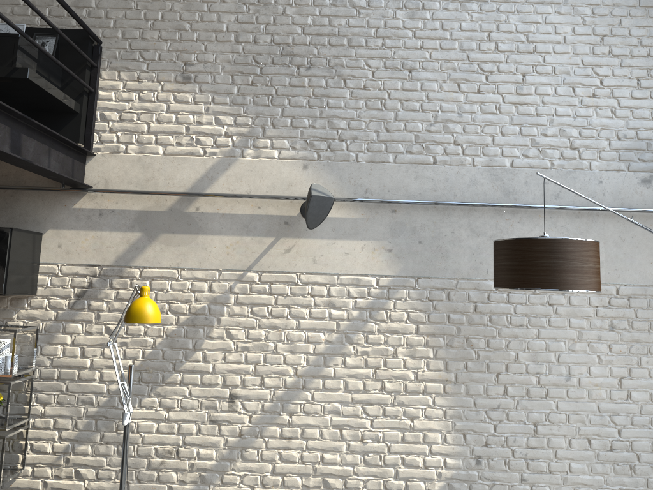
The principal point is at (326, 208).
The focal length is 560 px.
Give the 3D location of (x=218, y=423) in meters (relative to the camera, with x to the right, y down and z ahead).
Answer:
(-0.72, 1.42, 3.74)

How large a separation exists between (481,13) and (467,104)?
0.70 m

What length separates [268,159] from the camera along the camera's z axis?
397cm

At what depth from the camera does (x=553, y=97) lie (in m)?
4.03

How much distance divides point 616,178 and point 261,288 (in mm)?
2588

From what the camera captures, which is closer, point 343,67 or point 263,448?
point 263,448

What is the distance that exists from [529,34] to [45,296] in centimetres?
387

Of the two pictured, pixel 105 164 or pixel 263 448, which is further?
pixel 105 164

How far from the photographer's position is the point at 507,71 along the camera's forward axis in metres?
4.06

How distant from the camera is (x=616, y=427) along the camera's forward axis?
373 centimetres

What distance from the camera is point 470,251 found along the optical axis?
12.7 ft

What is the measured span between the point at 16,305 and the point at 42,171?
107cm

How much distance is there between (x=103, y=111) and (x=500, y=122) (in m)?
2.83

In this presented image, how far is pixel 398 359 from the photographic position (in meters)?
3.79

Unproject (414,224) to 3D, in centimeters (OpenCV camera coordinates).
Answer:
(61, 11, 391)

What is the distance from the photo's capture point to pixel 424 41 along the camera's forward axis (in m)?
4.08

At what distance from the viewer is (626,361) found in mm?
3787

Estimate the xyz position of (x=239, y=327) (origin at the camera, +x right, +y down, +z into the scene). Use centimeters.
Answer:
(-59, 81, 382)

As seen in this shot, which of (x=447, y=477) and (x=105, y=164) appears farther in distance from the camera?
(x=105, y=164)

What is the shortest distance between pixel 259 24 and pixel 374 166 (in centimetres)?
134

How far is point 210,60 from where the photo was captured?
406 centimetres
